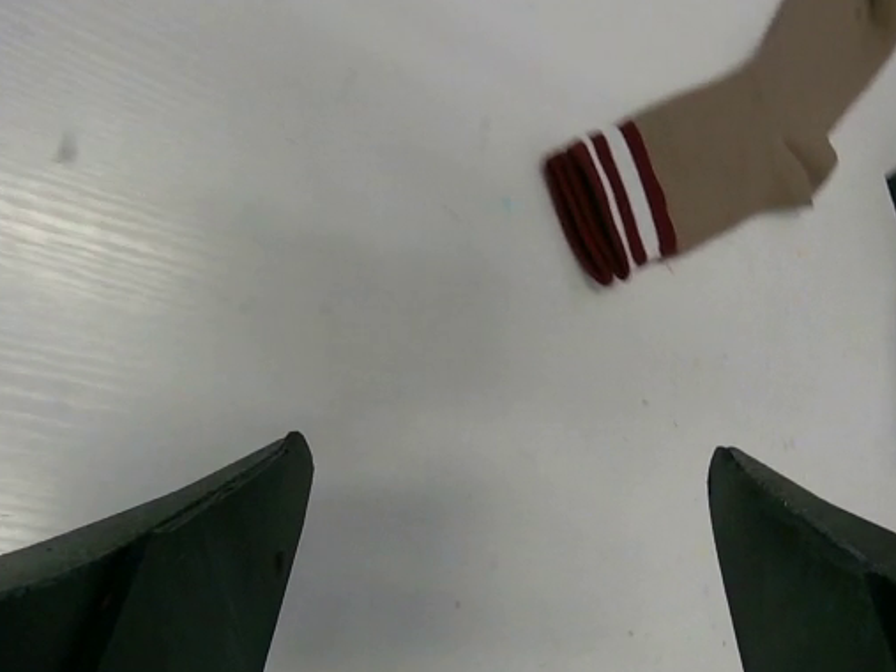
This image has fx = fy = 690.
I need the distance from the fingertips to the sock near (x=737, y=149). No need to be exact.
306 mm.
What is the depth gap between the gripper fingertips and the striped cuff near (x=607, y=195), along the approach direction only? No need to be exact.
204 mm.
